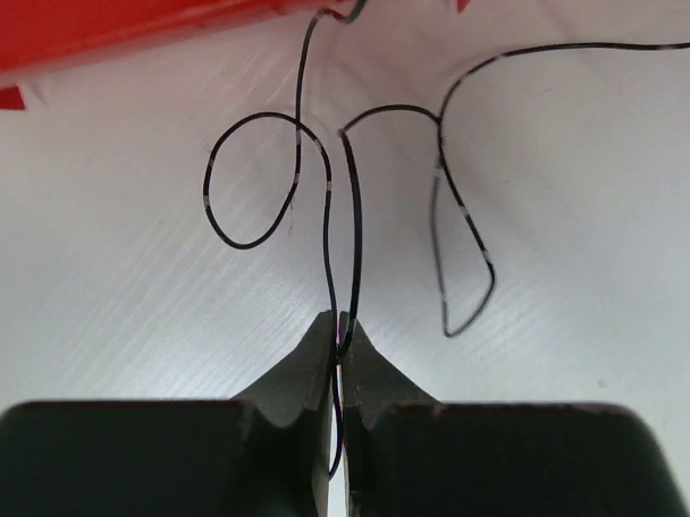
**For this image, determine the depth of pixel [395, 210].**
About 0.154 metres.

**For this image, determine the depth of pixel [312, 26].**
About 0.141 metres.

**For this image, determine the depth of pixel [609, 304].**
About 0.154 metres.

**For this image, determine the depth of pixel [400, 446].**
About 0.031 metres.

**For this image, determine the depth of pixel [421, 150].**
About 0.148 metres.

